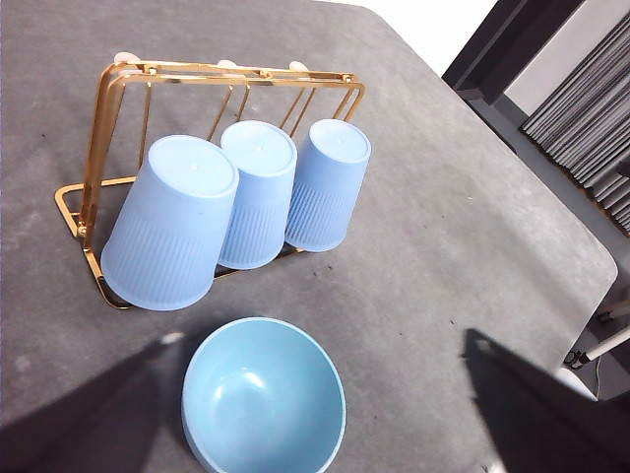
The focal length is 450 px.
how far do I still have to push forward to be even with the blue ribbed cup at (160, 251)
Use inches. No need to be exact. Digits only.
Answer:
6
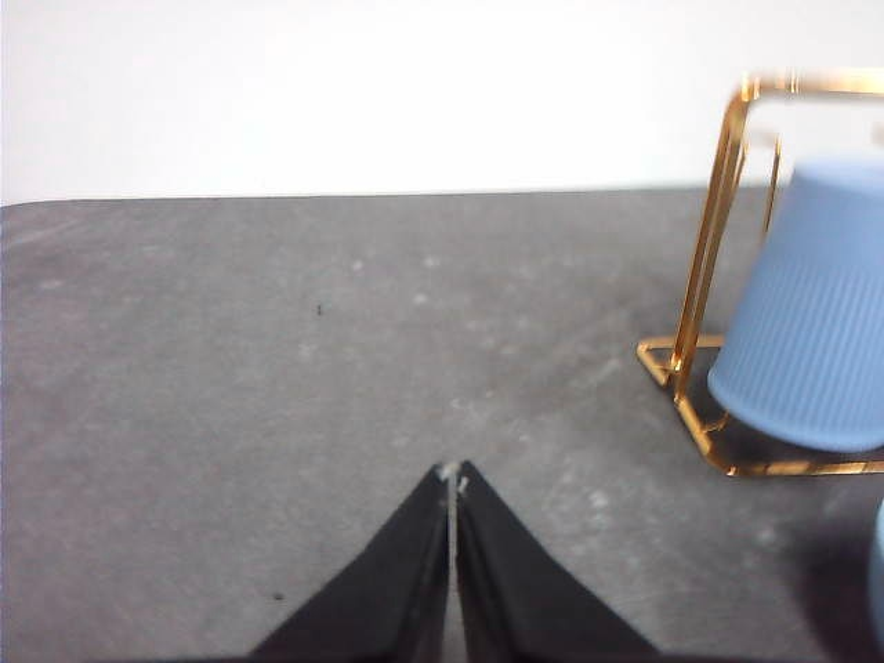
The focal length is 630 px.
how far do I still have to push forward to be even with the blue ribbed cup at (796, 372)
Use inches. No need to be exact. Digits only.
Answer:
6
